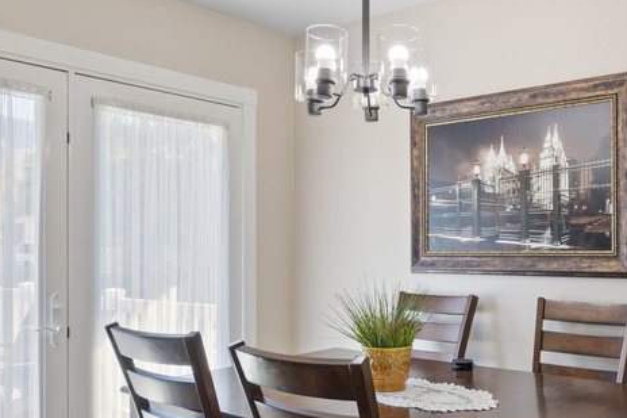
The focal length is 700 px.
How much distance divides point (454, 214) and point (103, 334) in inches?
67.1

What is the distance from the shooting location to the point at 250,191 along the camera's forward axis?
12.8ft

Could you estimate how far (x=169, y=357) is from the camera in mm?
1995

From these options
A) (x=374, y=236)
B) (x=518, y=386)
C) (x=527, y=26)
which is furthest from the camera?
(x=374, y=236)

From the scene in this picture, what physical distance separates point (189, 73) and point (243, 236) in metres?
0.88

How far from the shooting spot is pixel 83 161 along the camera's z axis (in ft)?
10.6

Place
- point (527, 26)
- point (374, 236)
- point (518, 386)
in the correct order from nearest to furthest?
point (518, 386) < point (527, 26) < point (374, 236)

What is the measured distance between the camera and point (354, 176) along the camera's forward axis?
12.5 ft

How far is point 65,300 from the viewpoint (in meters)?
3.16

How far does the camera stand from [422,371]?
8.77ft

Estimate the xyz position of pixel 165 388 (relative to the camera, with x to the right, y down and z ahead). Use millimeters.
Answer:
(-418, 524, 2082)

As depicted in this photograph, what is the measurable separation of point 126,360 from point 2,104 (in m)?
1.36

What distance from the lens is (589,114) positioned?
285 centimetres

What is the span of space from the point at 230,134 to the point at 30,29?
107 centimetres

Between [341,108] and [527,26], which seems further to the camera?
[341,108]

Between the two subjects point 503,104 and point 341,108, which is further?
point 341,108

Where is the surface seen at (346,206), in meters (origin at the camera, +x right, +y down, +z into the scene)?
(0.20, -0.01, 3.85)

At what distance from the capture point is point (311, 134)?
13.4 feet

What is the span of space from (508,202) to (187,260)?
5.30 feet

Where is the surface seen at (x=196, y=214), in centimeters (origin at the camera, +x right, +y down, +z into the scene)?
(-57, 3, 366)

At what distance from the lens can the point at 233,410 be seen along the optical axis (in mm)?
2092

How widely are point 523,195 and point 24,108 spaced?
2.15 meters

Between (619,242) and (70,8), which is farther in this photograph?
(70,8)
